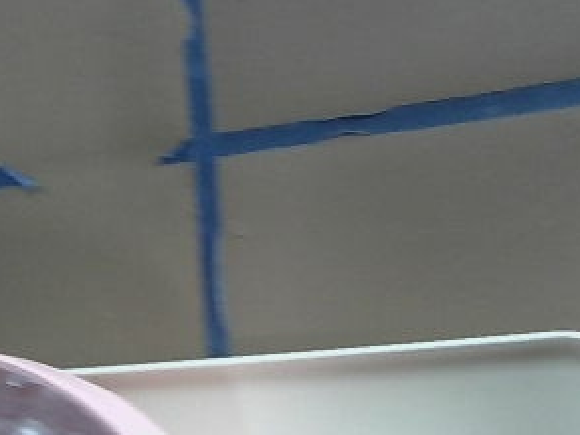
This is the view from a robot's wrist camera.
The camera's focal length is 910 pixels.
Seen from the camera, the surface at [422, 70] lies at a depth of 14.7 inches.
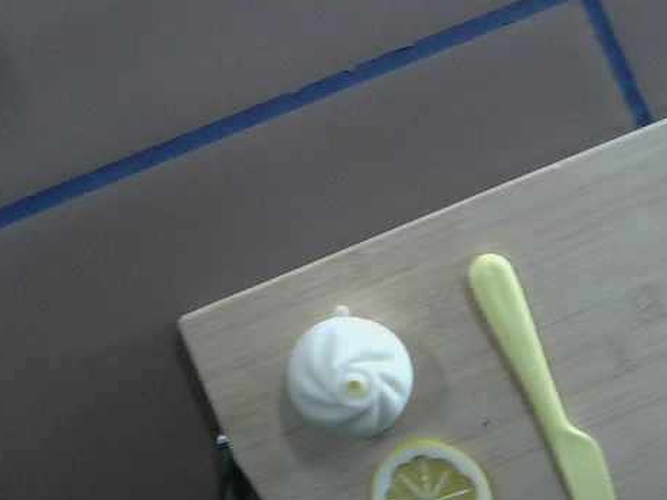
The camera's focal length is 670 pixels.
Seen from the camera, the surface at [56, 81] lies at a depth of 13.8 inches.
